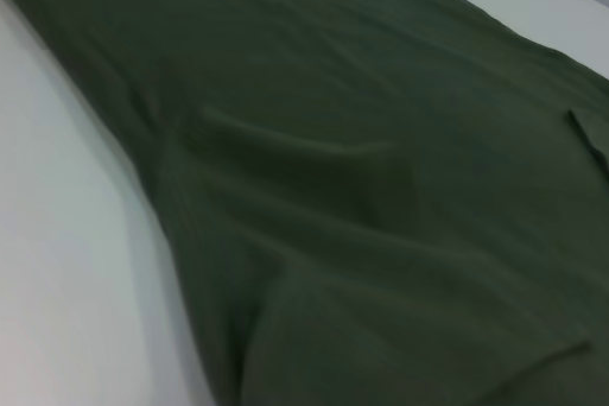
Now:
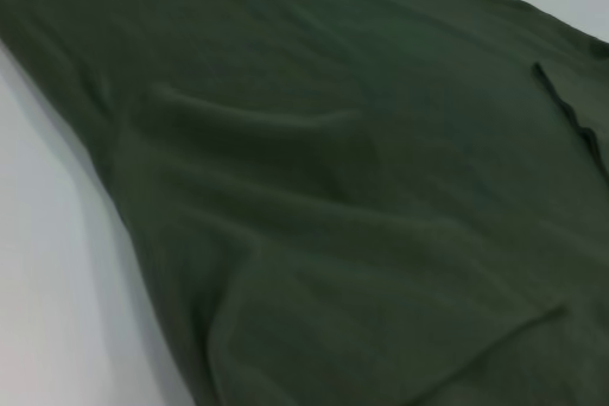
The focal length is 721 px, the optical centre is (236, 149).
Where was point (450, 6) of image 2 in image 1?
[485, 51]
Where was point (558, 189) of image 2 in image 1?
[587, 231]
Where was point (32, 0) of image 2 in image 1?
[86, 21]
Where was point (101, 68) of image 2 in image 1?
[149, 87]
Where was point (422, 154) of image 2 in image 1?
[454, 189]
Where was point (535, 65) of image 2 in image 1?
[568, 112]
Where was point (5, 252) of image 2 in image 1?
[57, 249]
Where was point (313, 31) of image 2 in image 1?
[351, 66]
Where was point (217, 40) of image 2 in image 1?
[259, 69]
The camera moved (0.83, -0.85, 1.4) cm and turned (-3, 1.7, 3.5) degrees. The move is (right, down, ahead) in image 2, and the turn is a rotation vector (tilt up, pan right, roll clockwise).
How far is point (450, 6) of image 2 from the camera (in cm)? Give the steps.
Match in image 1: (485, 51)
Lens distortion: small
With the camera's turn undone = (485, 51) rotated by (3, -1.7, -3.5) degrees = (456, -1)
Shift in y = -1 - 6 = -7 px, too small to triangulate
Depth by eye ≈ 61.9 cm
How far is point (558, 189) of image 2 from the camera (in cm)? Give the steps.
Match in image 1: (587, 231)
Lens distortion: small
With the camera's turn undone = (587, 231) rotated by (3, -1.7, -3.5) degrees = (563, 172)
Shift in y = 172 - 189 = -17 px
Pixels from centre = 172 - 149 = 23 px
Depth = (focal length * move down - pixels from centre * move ahead) / shift = (721 * (-0.85) - 23 * 1.4) / (-17) = (-612.85 - 32.2) / (-17) = -645.05 / (-17) = 37.9 cm
